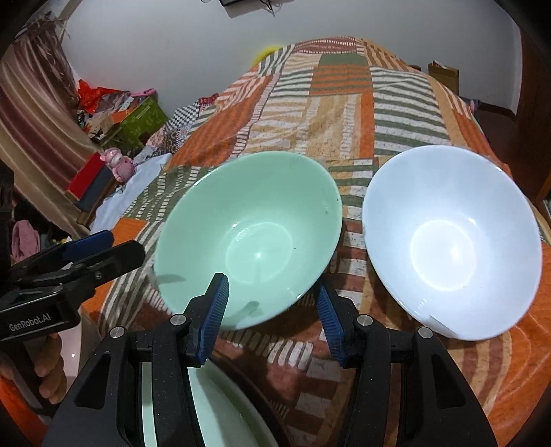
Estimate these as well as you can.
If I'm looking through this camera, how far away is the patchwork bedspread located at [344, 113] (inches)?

10.6 in

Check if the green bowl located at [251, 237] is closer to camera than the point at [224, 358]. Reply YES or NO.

NO

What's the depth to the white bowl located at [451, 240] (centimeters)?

12.3 cm

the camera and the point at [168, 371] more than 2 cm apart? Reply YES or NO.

YES

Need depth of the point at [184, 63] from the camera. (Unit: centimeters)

110.1 cm

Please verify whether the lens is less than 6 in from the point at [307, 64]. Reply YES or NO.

NO

